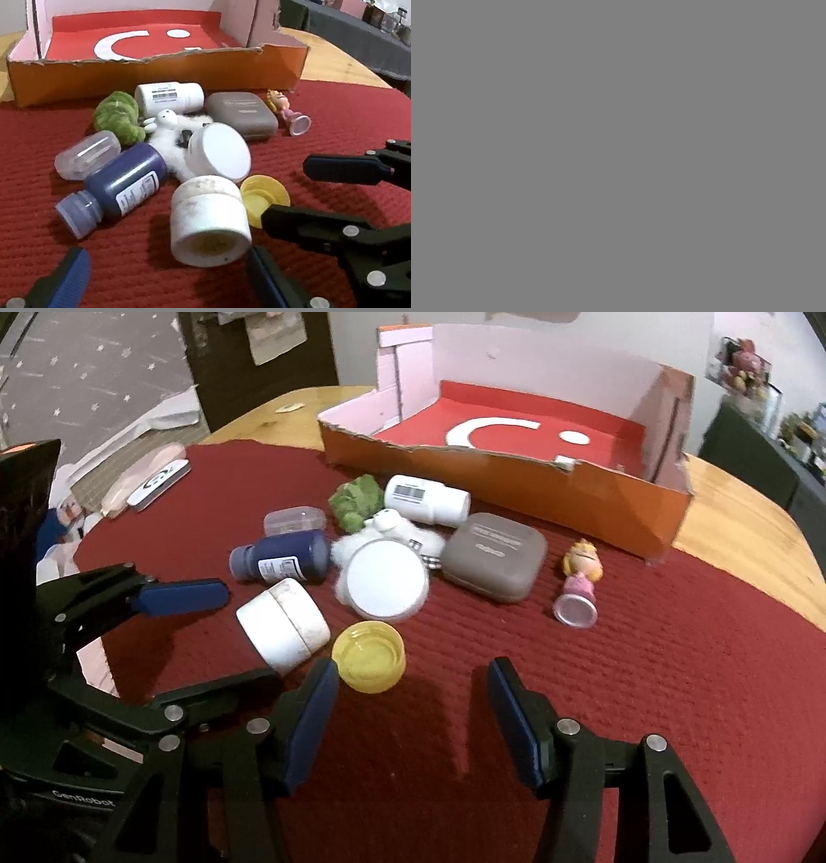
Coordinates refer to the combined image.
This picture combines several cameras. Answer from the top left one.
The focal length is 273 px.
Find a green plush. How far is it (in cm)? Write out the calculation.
Position in the image: (119, 116)
Edge pixels: (93, 127), (139, 114)
Size in pixels = sqrt((139 - 93)^2 + (127 - 114)^2) = 48 px
Physical size: about 3.2 cm
Depth = focal length * physical size / size in pixels = 273 * 3.2 / 48 = 18.2 cm
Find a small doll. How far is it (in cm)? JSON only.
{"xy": [288, 113], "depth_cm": 20.5}
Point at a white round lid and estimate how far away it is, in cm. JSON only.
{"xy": [224, 151], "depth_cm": 16.1}
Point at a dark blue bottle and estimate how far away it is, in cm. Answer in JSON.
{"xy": [119, 189], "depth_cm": 13.6}
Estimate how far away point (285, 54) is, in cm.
20.8
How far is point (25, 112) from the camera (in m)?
0.216
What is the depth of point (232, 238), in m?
0.117
